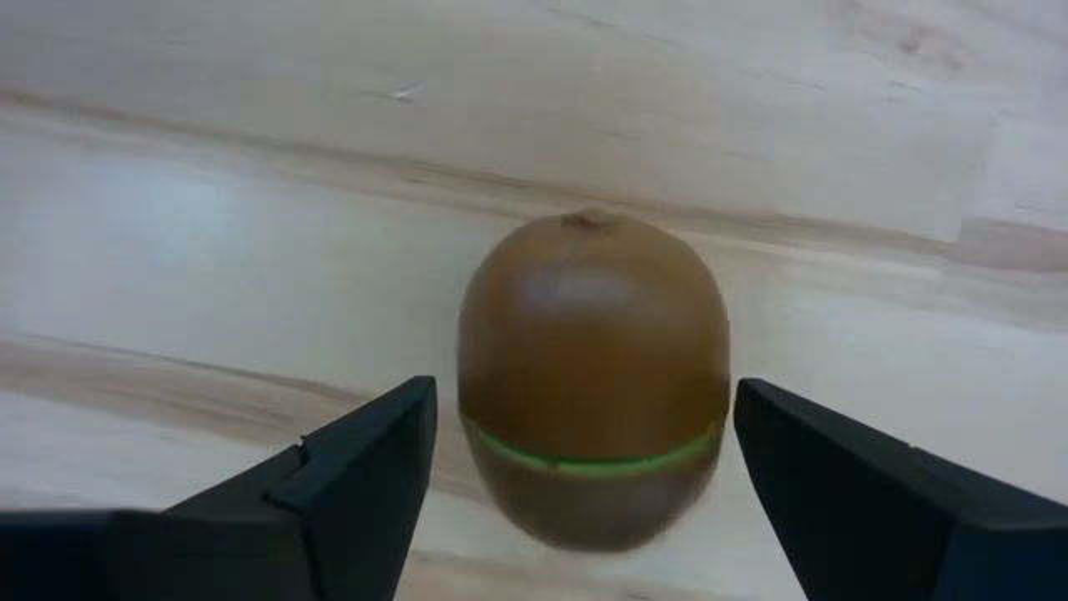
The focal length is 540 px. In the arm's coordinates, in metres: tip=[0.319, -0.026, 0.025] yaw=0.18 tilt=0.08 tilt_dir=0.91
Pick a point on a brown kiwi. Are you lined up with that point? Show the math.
Brown kiwi: pixel (594, 376)
Where the gripper would land: (588, 400)
Offset right in the image ≈ 0.000 m
Offset up in the image ≈ 0.008 m
Image right, in the arm's axes = (cos(yaw), sin(yaw)) = (cos(0.18), sin(0.18)) = (0.984, 0.179)
Image up, in the arm's axes = (-sin(yaw), cos(yaw)) = (-0.179, 0.984)
Move = offset right × image right + offset up × image up = 0.000 × (0.984, 0.179) + 0.008 × (-0.179, 0.984) = (-0.001, 0.008) m
Target = tip + move = (0.319, -0.026) + (-0.001, 0.008) = (0.318, -0.018) m
Length of the move = √((-0.001)² + 0.008²) = 0.008 m
Lined up (within 0.02 m)? 0.008 < 0.02, so yes
